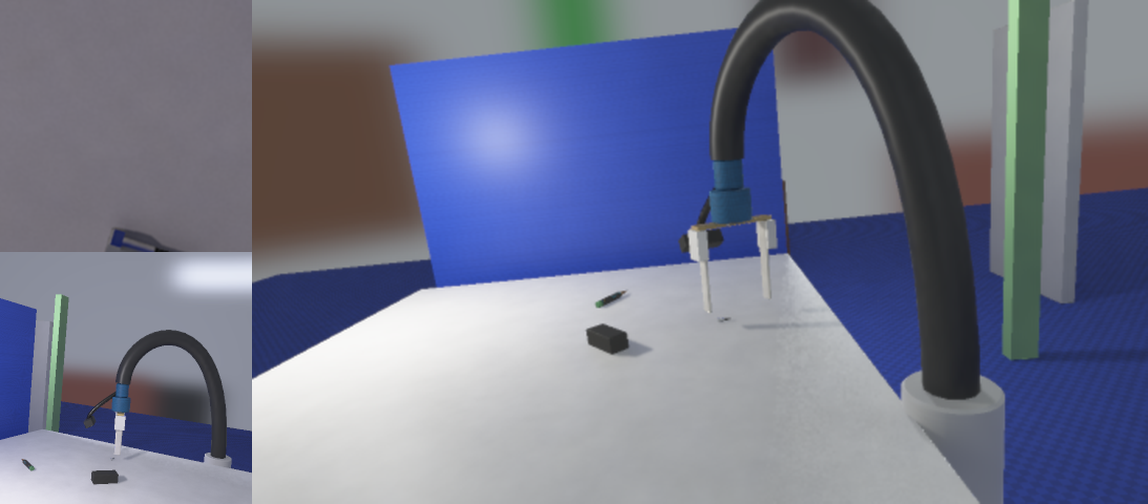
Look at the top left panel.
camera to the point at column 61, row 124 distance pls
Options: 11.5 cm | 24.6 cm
11.5 cm
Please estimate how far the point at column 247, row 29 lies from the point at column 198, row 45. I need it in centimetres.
0.9 cm
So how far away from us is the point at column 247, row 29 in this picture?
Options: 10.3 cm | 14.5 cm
10.3 cm
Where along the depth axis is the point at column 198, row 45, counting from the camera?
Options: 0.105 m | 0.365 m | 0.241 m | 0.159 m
0.105 m
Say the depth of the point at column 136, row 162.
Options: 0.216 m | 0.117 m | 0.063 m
0.117 m
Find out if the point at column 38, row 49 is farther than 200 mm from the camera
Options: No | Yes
No
